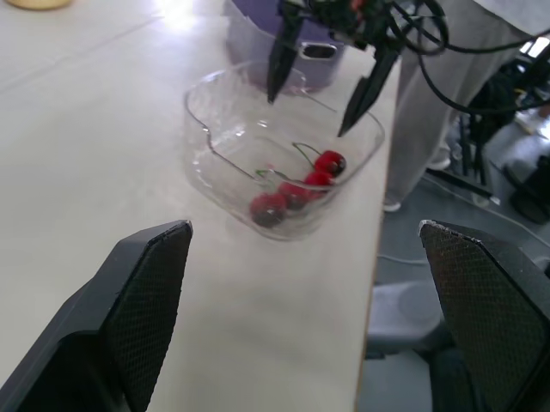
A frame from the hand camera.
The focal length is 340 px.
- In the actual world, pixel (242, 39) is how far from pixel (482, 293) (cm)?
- 43.2 centimetres.
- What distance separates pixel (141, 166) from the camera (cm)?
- 30.4 centimetres.
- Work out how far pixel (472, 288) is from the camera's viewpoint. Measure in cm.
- 7.6 centimetres.
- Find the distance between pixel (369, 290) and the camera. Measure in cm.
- 28.0 centimetres.
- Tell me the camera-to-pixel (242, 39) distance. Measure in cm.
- 42.7 centimetres.
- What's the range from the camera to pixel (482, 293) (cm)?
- 7.2 centimetres.
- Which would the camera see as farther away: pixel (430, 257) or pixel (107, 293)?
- Pixel (430, 257).
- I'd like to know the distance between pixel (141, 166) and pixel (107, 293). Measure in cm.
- 26.4 centimetres.
